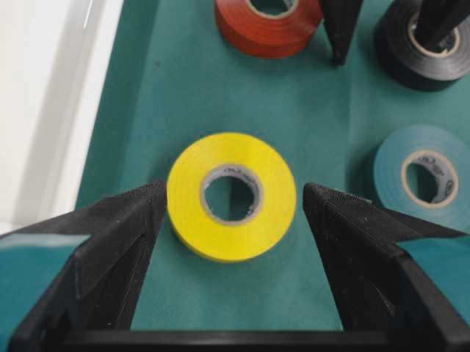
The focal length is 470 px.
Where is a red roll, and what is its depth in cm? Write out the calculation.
Position in the image: (265, 36)
Opposite edges: (219, 29), (316, 29)
Size in the image = 316 - 219 = 97 px
True size ≈ 6.3 cm
Depth = focal length × true size / size in the image = 470 × 6.3 / 97 = 30.5 cm
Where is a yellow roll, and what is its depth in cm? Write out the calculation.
Position in the image: (242, 157)
Opposite edges: (231, 133), (231, 262)
Size in the image = 262 - 133 = 129 px
True size ≈ 7.4 cm
Depth = focal length × true size / size in the image = 470 × 7.4 / 129 = 27.0 cm
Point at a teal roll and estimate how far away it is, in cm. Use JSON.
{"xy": [427, 146], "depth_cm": 28.8}
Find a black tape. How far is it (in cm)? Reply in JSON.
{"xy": [420, 71], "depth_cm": 30.5}
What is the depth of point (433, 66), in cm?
30.6
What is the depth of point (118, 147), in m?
0.281
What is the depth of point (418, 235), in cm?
10.2
